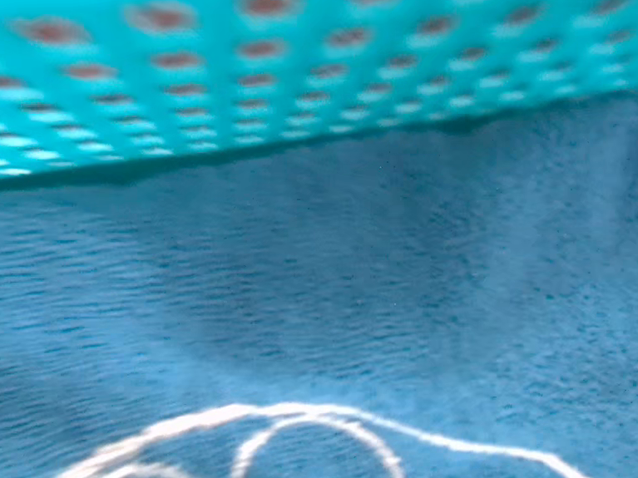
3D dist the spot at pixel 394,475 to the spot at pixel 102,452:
6.9 cm.
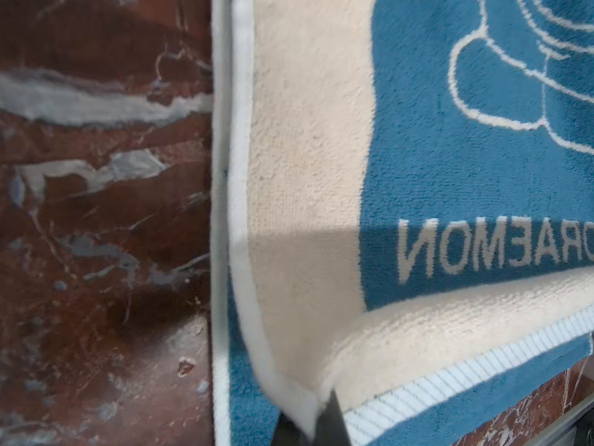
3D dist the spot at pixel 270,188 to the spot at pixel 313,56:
4.4 cm.
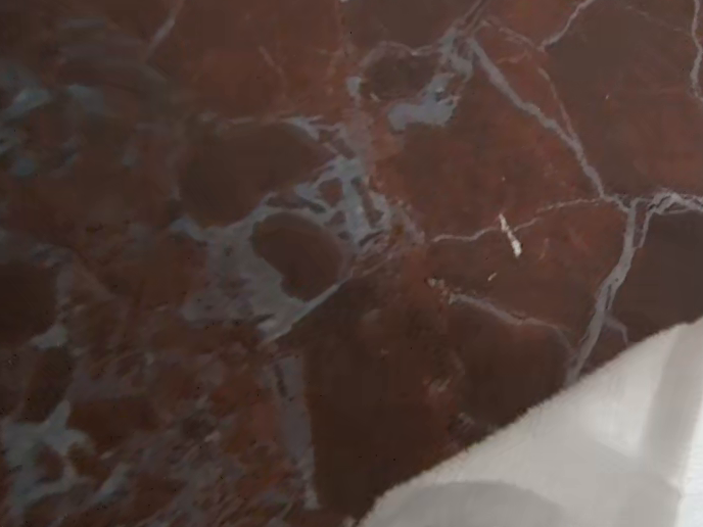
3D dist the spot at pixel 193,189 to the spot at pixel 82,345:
3.4 cm.
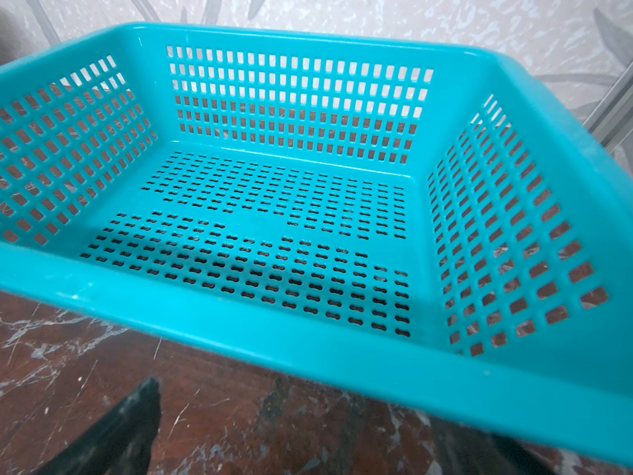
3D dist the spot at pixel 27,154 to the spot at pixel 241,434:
22.1 cm.
